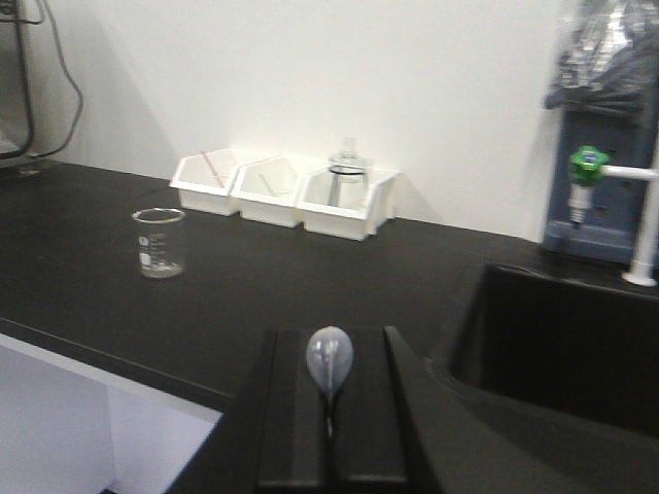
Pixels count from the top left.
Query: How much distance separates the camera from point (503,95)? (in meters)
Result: 1.06 m
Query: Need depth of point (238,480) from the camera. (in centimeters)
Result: 7 cm
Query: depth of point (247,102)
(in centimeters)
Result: 129 cm
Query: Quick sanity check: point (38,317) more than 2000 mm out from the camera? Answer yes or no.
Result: No
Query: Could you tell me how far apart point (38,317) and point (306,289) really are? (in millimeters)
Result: 378 mm
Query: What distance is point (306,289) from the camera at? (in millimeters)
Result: 813 mm
